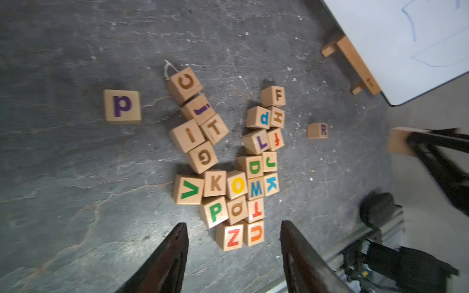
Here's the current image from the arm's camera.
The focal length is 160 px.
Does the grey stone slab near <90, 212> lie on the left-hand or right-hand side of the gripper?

From the hand's current position, the grey stone slab near <90, 212> is to the left.

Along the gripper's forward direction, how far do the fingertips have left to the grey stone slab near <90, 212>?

The along-axis distance from the fingertips to the grey stone slab near <90, 212> works out to 60 millimeters.

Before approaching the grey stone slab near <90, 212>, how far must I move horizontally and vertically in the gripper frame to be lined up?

To center the grey stone slab near <90, 212> on the tool axis, the gripper moves 151 millimeters left and 54 millimeters down.

